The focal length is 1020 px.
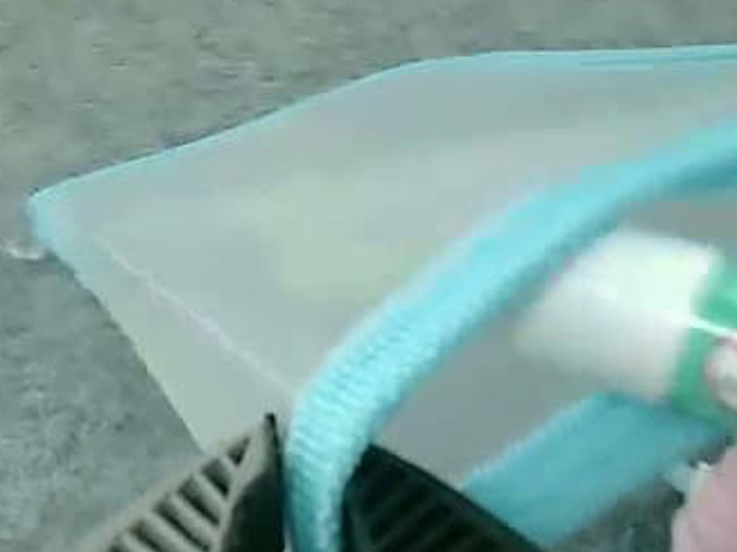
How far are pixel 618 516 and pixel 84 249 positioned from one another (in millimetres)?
162

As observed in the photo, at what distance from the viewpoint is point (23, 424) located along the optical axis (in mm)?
264

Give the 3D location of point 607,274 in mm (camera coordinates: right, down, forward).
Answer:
(28, 0, 119)

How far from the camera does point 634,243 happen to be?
0.121 meters

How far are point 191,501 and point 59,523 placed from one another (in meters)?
0.146

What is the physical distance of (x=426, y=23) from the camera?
0.368 m

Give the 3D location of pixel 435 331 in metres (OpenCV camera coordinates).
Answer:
(0.008, 0.006, 0.115)

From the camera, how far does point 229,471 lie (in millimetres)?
114

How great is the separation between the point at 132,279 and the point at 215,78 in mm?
115

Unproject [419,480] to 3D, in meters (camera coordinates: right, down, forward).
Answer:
(0.006, 0.023, 0.113)

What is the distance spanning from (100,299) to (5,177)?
0.073m

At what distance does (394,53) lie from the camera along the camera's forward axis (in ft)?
1.172

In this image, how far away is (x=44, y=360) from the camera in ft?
0.910

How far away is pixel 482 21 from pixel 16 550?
23.5cm

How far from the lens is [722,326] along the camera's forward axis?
0.383 feet

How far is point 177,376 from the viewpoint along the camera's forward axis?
256 millimetres

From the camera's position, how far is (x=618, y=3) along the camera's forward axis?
365 mm
